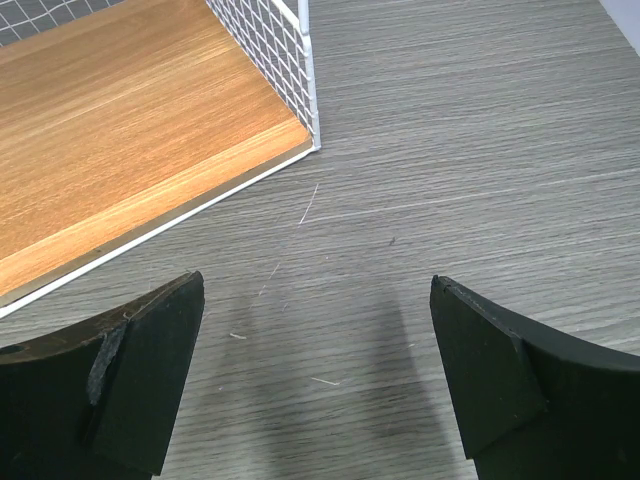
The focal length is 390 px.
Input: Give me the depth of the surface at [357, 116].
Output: I'd say 24.7 cm.
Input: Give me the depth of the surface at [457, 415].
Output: I'd say 12.0 cm.
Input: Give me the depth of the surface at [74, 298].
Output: I'd say 19.9 cm.
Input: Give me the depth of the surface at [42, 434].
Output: I'd say 6.6 cm.
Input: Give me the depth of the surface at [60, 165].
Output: I'd say 22.1 cm.
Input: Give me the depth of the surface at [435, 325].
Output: I'd say 14.4 cm.
